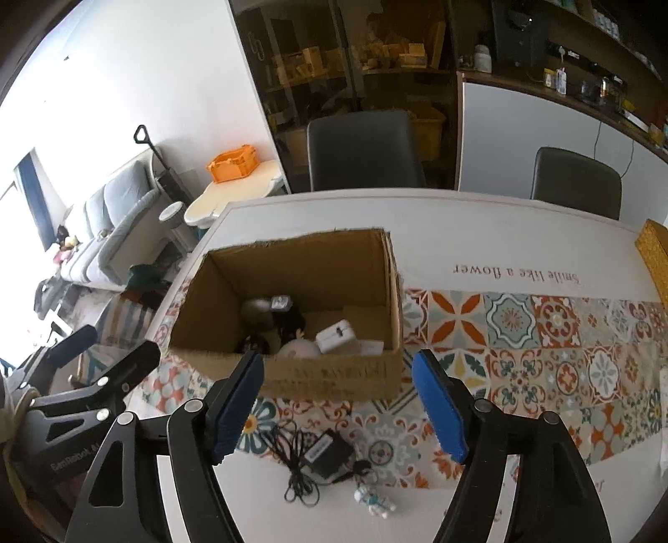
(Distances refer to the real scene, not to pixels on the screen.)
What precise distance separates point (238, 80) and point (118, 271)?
148.1cm

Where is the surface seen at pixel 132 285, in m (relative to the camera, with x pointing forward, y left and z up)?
(0.483, 0.501, 0.004)

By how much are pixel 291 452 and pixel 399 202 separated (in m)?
0.522

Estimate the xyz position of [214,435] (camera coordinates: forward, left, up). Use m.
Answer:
(0.065, 0.039, -0.047)

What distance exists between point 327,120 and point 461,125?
504mm

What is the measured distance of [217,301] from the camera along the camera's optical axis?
321 mm

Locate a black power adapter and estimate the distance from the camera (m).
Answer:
(327, 452), 0.247 m

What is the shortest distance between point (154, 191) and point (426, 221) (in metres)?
2.005

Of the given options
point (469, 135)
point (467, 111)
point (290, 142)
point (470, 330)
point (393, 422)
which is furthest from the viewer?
point (290, 142)

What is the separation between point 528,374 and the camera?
271 millimetres

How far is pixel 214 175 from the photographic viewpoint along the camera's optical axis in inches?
55.11

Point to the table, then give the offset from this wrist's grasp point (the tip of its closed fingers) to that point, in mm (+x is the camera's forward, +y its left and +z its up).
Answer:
(522, 225), offset (312, -397, 171)

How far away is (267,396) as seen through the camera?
1.053ft

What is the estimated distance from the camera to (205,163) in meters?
1.577

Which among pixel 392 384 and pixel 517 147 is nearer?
pixel 392 384

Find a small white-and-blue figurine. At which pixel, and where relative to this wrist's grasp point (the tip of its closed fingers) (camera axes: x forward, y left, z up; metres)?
[374, 501], offset (0.077, -0.038, -0.196)

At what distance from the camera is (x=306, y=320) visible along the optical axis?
38.8 centimetres

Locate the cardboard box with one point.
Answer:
(334, 375)

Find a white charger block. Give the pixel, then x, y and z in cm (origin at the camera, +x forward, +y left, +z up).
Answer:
(337, 336), at (29.5, 0.0, -5.7)

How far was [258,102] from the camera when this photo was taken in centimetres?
89.3

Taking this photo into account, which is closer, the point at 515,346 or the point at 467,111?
the point at 515,346

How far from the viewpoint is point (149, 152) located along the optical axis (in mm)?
1418
